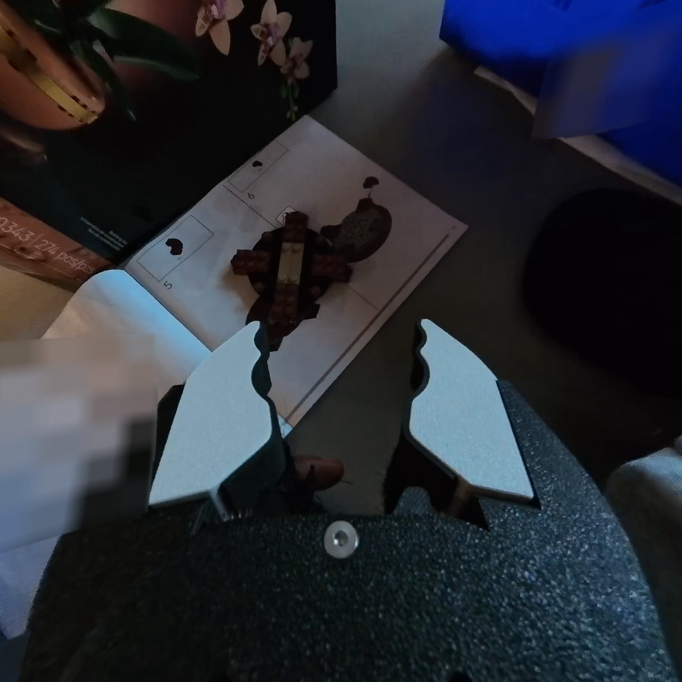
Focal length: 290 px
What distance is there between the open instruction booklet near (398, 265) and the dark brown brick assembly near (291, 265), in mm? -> Taking depth into account, the open instruction booklet near (398, 265) and the dark brown brick assembly near (291, 265) are 79 mm apart.
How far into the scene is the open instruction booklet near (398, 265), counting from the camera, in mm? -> From the lens, the open instruction booklet near (398, 265) is about 215 mm away.
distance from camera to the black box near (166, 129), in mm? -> The distance from the camera to the black box near (166, 129) comes out to 176 mm.
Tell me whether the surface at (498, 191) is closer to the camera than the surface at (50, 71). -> no
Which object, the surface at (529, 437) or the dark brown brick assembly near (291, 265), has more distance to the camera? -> Checking the surface at (529, 437) against the dark brown brick assembly near (291, 265), the farther from the camera turns out to be the dark brown brick assembly near (291, 265).
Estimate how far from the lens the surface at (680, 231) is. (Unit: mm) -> The z-distance from the camera to the surface at (680, 231) is 198 mm.
